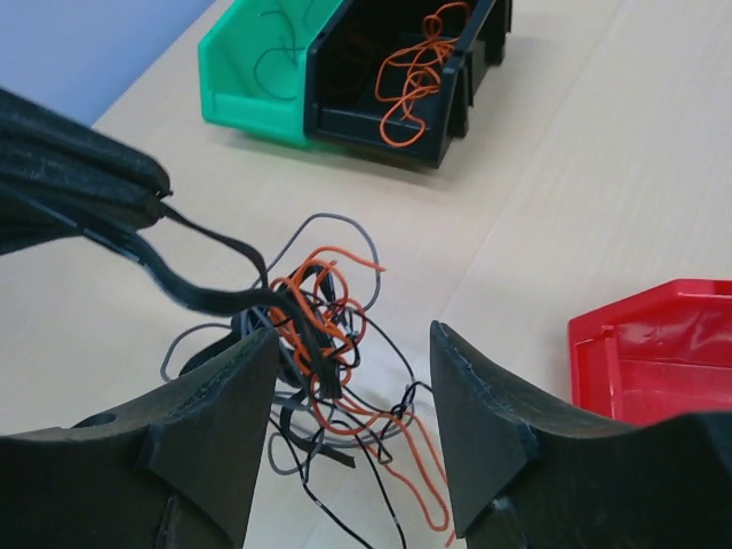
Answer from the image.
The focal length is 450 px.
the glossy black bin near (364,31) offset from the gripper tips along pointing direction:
326 millimeters.
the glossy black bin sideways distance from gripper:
Right by 3 millimeters.
